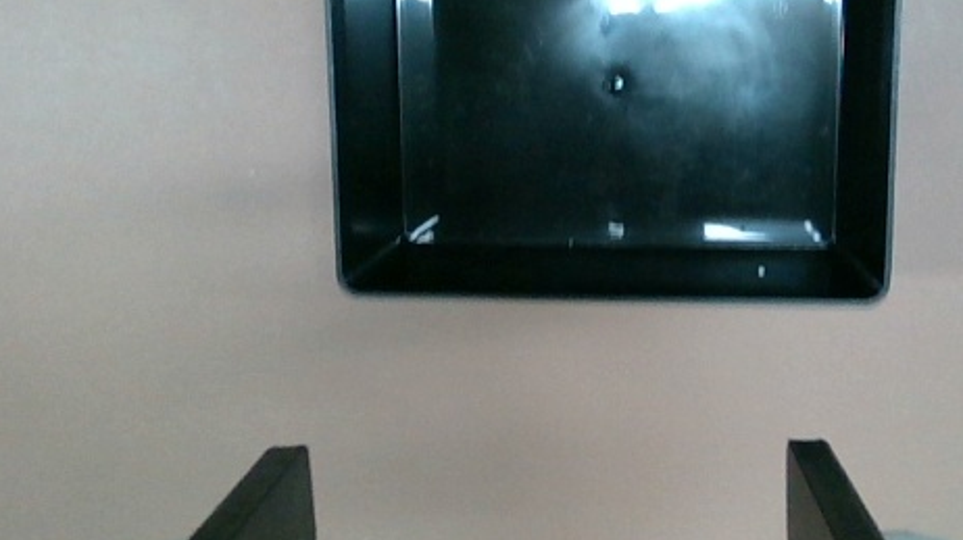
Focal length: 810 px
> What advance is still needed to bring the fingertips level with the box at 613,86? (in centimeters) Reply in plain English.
Ignoring sideways offset, the box at 613,86 is ahead of the fingertips along the approach axis by 39.9 cm.
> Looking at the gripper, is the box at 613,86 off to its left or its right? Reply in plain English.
In the photo, the box at 613,86 is found to the right of the gripper.
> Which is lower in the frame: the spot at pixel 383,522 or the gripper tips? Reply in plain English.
The spot at pixel 383,522 is lower in the frame.
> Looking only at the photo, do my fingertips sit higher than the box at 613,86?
No.
